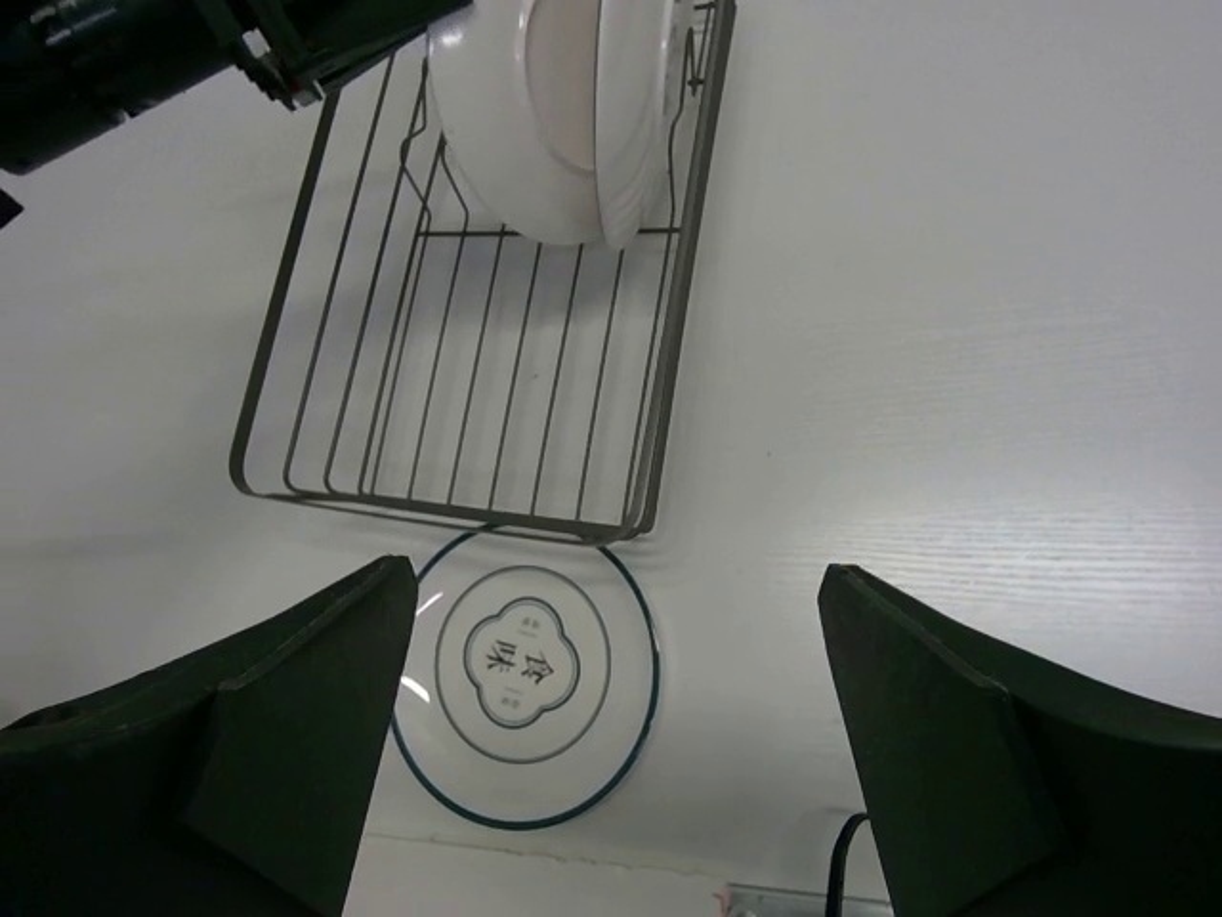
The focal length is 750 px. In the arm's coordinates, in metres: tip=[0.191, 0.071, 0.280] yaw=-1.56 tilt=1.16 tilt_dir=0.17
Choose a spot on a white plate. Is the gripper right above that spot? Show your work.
White plate: pixel (510, 62)
Where the gripper would land: (795, 642)
Gap right in the image ~ -0.089 m
Gap up in the image ~ 0.256 m
Image right, in the arm's axes = (cos(yaw), sin(yaw)) = (cos(-1.56), sin(-1.56)) = (0.011, -1.000)
Image up, in the arm's axes = (-sin(yaw), cos(yaw)) = (1.000, 0.011)
Move = gap right * image right + gap up * image up = -0.089 * (0.011, -1.000) + 0.256 * (1.000, 0.011) = (0.255, 0.092) m
Goal = tip + move = (0.191, 0.071) + (0.255, 0.092) = (0.446, 0.163) m
Length of the move = sqrt(0.255**2 + 0.092**2) = 0.271 m
Lined up (within 0.02 m)? 0.271 >= 0.02, so no
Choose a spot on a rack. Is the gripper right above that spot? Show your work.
Rack: pixel (464, 373)
Where the gripper would land: (795, 642)
Gap right in the image ~ -0.213 m
Gap up in the image ~ 0.187 m
Image right, in the arm's axes = (cos(yaw), sin(yaw)) = (cos(-1.56), sin(-1.56)) = (0.011, -1.000)
Image up, in the arm's axes = (-sin(yaw), cos(yaw)) = (1.000, 0.011)
Move = gap right * image right + gap up * image up = -0.213 * (0.011, -1.000) + 0.187 * (1.000, 0.011) = (0.185, 0.215) m
Goal = tip + move = (0.191, 0.071) + (0.185, 0.215) = (0.376, 0.286) m
Length of the move = sqrt(0.185**2 + 0.215**2) = 0.284 m
Lined up (within 0.02 m)? 0.284 >= 0.02, so no
